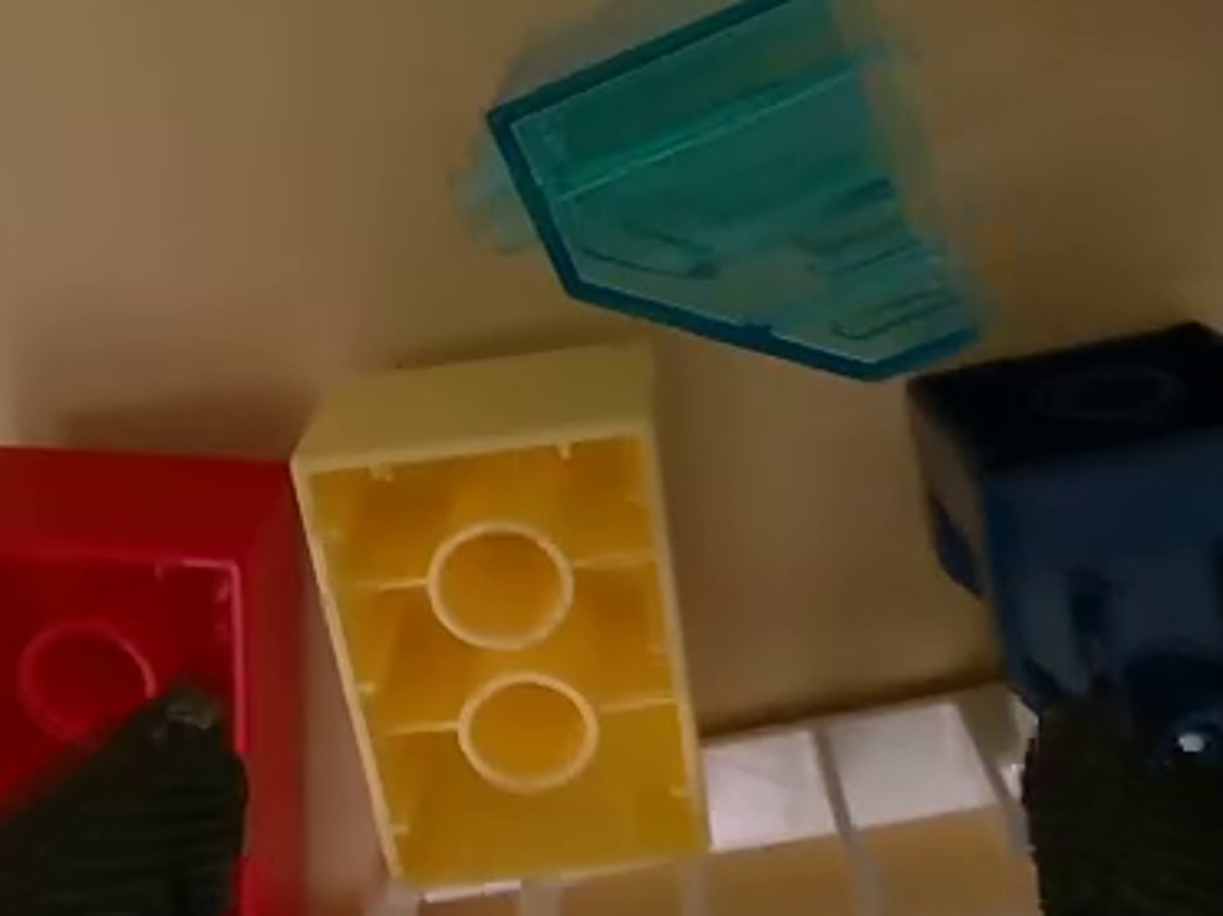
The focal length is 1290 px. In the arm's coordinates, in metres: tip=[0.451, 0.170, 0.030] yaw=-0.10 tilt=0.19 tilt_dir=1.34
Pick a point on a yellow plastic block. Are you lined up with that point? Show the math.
Yellow plastic block: pixel (482, 499)
Spot straight below the gripper: (617, 581)
Gap right in the picture: about -0.013 m
Gap up in the picture: about 0.007 m
Picture right, in the arm's axes = (cos(yaw), sin(yaw)) = (cos(-0.10), sin(-0.10)) = (0.995, -0.100)
Picture up, in the arm's axes = (-sin(yaw), cos(yaw)) = (0.100, 0.995)
Move = gap right * picture right + gap up * picture up = -0.013 * (0.995, -0.100) + 0.007 * (0.100, 0.995) = (-0.012, 0.008) m
Goal = tip + move = (0.451, 0.170) + (-0.012, 0.008) = (0.439, 0.178) m
Length of the move = sqrt((-0.012)^2 + 0.008^2) = 0.014 m
Lined up (within 0.02 m)? 0.014 < 0.02, so yes
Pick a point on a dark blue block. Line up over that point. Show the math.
Dark blue block: pixel (1152, 499)
Spot straight below the gripper: (617, 581)
Gap right in the picture: about 0.045 m
Gap up in the picture: about 0.012 m
Picture right, in the arm's axes = (cos(yaw), sin(yaw)) = (cos(-0.10), sin(-0.10)) = (0.995, -0.100)
Picture up, in the arm's axes = (-sin(yaw), cos(yaw)) = (0.100, 0.995)
Move = gap right * picture right + gap up * picture up = 0.045 * (0.995, -0.100) + 0.012 * (0.100, 0.995) = (0.046, 0.007) m
Goal = tip + move = (0.451, 0.170) + (0.046, 0.007) = (0.497, 0.177) m
Length of the move = sqrt(0.046^2 + 0.007^2) = 0.047 m
Lined up already (within 0.02 m)? 0.047 >= 0.02, so no
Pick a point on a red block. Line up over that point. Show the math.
Red block: pixel (74, 581)
Spot straight below the gripper: (617, 581)
Gap right in the picture: about -0.053 m
Gap up in the picture: about -0.001 m
Picture right, in the arm's axes = (cos(yaw), sin(yaw)) = (cos(-0.10), sin(-0.10)) = (0.995, -0.100)
Picture up, in the arm's axes = (-sin(yaw), cos(yaw)) = (0.100, 0.995)
Move = gap right * picture right + gap up * picture up = -0.053 * (0.995, -0.100) + (-0.001) * (0.100, 0.995) = (-0.053, 0.004) m
Goal = tip + move = (0.451, 0.170) + (-0.053, 0.004) = (0.398, 0.174) m
Length of the move = sqrt((-0.053)^2 + 0.004^2) = 0.053 m
Lined up already (within 0.02 m)? 0.053 >= 0.02, so no
